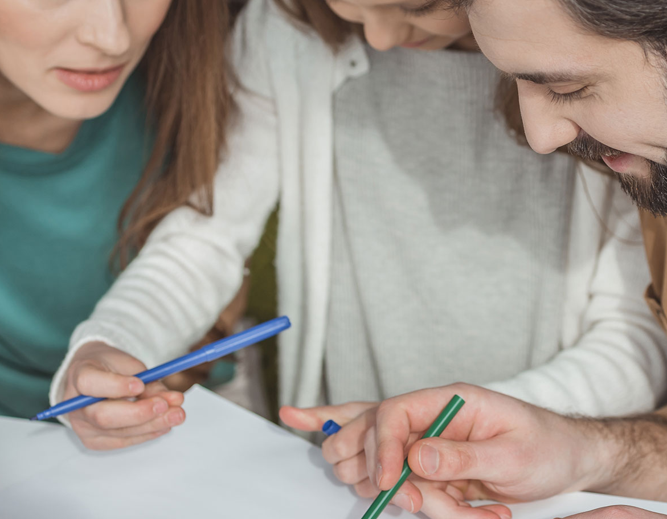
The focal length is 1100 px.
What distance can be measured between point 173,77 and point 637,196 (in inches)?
30.3

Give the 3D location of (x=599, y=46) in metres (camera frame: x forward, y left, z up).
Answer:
(0.98, -0.24, 0.19)

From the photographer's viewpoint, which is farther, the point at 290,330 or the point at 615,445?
the point at 290,330

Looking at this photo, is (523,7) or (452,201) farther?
(452,201)

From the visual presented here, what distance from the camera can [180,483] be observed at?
112 centimetres

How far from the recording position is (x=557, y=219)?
1.61m

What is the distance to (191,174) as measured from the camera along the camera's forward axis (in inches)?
64.9

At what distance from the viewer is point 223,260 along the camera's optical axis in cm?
166

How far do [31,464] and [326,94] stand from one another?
29.1 inches

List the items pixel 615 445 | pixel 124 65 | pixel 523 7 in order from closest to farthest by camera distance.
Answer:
pixel 523 7
pixel 615 445
pixel 124 65

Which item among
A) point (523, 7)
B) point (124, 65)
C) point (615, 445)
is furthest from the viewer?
point (124, 65)

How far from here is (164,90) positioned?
1671 millimetres

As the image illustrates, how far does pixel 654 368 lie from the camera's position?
1507mm

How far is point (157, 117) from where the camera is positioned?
1723 millimetres

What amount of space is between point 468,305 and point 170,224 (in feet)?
1.53

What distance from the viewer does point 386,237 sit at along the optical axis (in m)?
1.71

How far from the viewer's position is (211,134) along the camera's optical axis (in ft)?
5.31

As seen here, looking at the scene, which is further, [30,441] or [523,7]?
[30,441]

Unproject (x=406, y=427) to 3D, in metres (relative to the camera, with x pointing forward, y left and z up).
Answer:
(1.08, -0.07, -0.17)

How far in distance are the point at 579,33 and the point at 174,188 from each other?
0.84 meters

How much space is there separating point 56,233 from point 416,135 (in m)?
0.57

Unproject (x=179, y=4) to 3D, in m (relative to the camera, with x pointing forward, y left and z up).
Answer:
(1.59, 0.22, 0.36)

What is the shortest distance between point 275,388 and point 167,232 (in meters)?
0.90
